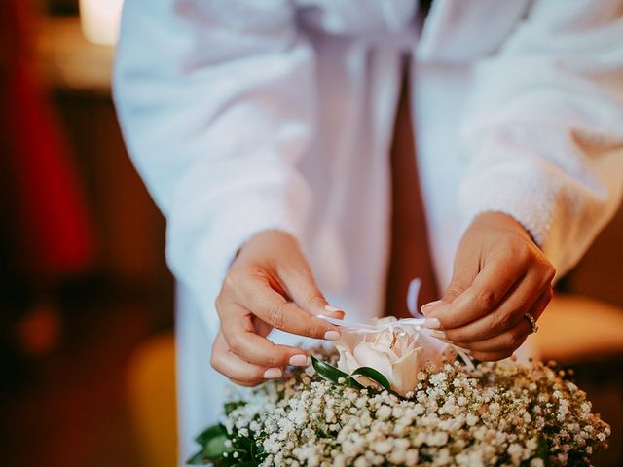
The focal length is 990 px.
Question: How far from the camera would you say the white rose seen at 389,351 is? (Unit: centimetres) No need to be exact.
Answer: Close to 62 centimetres.

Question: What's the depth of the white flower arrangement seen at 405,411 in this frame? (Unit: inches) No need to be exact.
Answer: About 23 inches.

